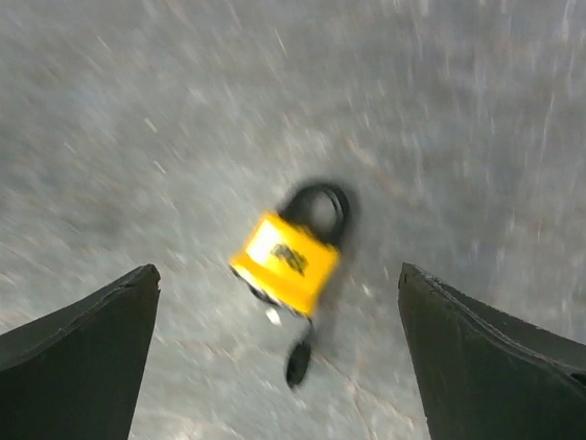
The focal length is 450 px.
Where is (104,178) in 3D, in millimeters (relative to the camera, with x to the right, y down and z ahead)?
(-120, -27, 285)

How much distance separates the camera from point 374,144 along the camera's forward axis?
23.2 centimetres

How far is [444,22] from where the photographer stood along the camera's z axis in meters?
0.219

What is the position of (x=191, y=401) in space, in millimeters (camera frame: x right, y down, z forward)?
(-62, 111, 273)

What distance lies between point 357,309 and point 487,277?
2.59 inches

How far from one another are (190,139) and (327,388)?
0.528ft

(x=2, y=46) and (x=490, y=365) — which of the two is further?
(x=2, y=46)

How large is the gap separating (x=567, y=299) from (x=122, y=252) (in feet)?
0.807

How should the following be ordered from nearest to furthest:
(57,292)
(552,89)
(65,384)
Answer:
(65,384) → (552,89) → (57,292)

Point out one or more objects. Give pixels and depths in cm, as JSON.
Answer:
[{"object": "padlock", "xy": [289, 257], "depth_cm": 22.1}]

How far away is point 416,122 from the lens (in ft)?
0.739

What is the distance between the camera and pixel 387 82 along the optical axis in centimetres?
22.9

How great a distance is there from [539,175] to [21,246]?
0.322m

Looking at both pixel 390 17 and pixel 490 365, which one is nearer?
pixel 490 365

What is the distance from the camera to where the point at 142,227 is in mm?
278

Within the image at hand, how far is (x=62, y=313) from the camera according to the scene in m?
0.101

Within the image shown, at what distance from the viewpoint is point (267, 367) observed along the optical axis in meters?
0.256

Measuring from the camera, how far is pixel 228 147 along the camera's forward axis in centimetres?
25.7
